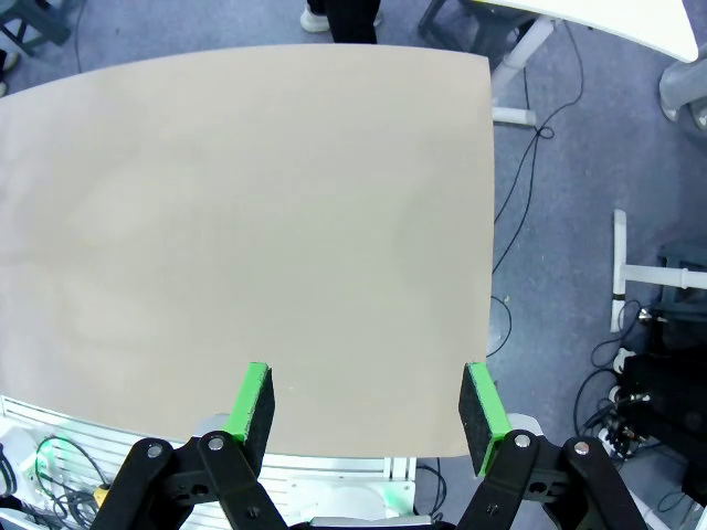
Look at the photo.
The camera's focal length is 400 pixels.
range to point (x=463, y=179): 0.5 metres
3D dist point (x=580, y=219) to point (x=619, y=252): 0.2 metres
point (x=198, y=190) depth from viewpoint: 0.5 metres
